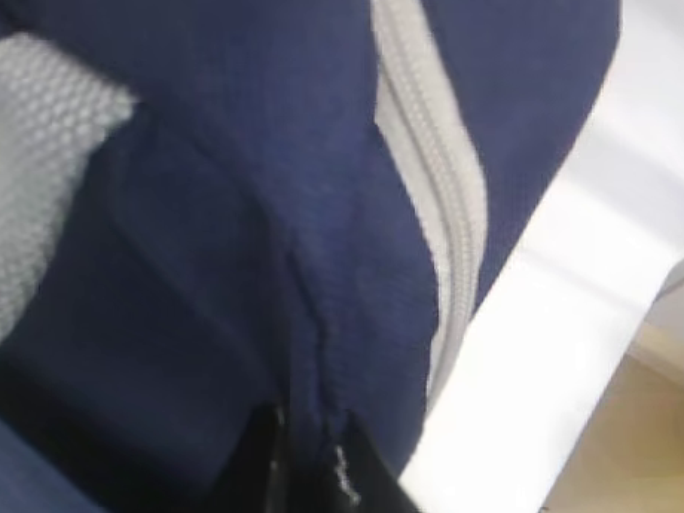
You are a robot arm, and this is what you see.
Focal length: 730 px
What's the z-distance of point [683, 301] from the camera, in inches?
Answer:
47.9 in.
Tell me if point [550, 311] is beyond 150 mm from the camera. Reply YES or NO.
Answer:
YES.
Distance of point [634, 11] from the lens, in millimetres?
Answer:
509 mm.
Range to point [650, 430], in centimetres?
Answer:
126.8 cm.
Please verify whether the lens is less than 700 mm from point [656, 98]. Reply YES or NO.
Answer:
YES.
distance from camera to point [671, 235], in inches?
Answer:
16.4 in.
